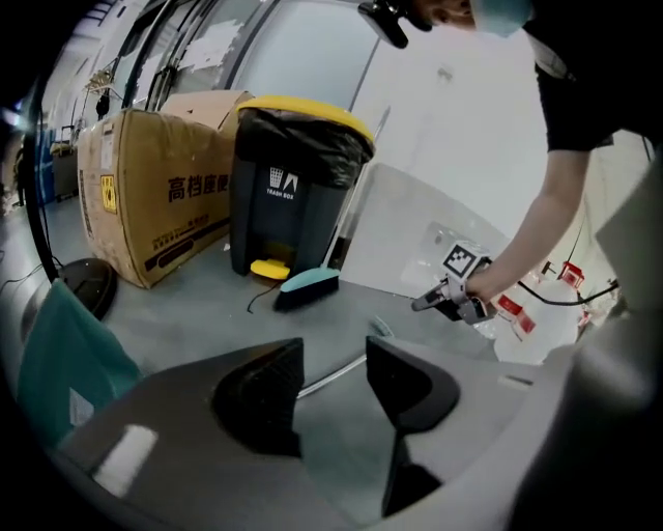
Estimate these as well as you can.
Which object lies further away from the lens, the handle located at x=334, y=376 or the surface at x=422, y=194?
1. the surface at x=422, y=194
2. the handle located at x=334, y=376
1.
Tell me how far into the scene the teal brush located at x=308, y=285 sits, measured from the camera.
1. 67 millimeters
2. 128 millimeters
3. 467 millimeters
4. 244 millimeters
3.
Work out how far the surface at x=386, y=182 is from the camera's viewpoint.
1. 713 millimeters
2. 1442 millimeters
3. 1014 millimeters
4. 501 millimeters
4.
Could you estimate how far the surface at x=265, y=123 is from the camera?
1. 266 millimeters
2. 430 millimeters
1.
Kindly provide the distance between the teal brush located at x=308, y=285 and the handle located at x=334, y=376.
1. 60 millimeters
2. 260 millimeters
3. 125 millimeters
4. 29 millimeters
2.
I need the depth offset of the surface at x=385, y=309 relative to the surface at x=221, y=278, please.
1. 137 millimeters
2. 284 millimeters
1.
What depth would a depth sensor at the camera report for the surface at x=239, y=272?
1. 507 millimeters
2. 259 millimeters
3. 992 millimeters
1.
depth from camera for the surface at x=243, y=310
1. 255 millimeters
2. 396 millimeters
2.
